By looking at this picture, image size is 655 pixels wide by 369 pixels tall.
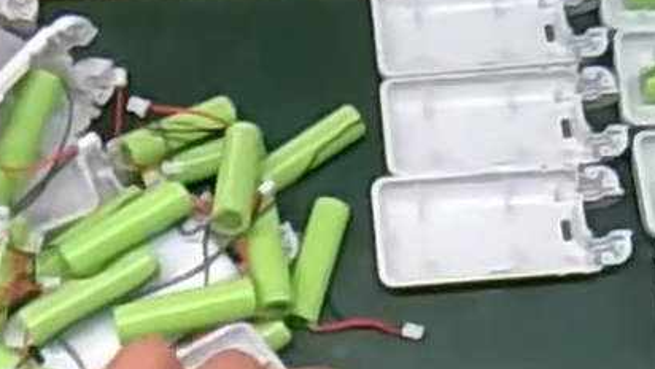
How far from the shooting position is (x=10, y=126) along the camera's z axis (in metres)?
0.418

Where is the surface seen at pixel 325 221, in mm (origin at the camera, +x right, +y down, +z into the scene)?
(-1, 14, 450)

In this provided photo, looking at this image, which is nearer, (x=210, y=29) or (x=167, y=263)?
(x=167, y=263)

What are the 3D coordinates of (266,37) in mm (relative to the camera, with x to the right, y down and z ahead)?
(-26, -62, 490)

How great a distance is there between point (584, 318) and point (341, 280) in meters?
0.093

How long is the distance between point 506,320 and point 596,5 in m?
0.144

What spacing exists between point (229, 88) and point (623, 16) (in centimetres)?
17.0

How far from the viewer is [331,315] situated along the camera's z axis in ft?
1.444

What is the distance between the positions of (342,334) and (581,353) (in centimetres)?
8.8

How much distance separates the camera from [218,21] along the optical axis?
1.603ft

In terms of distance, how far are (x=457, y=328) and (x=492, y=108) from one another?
3.73 inches

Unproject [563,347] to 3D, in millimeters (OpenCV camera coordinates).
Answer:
(88, 60, 432)

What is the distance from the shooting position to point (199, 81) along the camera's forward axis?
48.3cm

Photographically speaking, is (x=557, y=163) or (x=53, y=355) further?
(x=557, y=163)

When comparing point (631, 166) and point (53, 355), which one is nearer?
point (53, 355)

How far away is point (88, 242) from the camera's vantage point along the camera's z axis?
41.0 centimetres

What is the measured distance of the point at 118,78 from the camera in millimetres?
453

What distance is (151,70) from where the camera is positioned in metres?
0.480

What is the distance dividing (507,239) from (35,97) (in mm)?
186

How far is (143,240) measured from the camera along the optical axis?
1.370 feet

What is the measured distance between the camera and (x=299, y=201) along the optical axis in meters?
0.454
